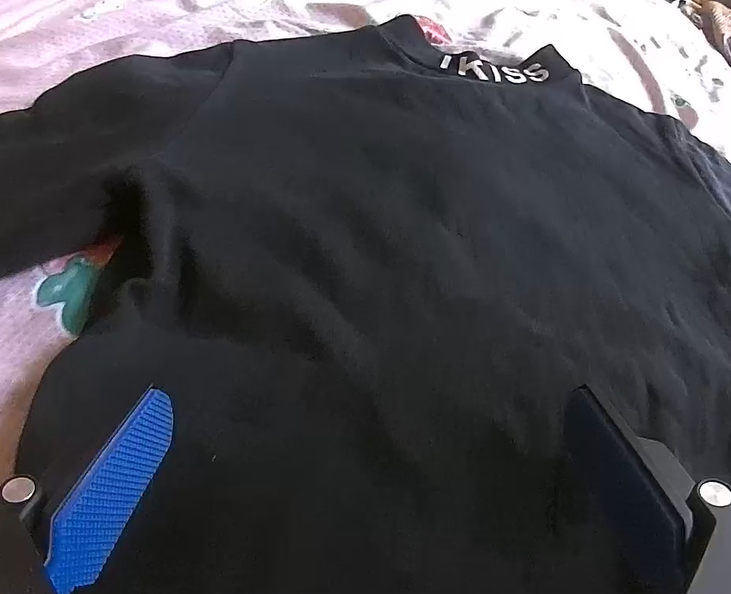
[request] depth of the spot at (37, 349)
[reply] 168 millimeters
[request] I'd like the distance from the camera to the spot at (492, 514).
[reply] 156 millimeters
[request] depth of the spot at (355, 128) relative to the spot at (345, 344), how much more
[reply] 69 millimeters
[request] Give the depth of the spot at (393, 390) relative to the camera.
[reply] 173 millimeters
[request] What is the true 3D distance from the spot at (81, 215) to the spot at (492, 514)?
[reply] 214 millimeters
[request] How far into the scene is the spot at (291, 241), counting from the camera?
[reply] 205 millimeters
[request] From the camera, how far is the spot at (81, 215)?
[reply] 194 millimeters
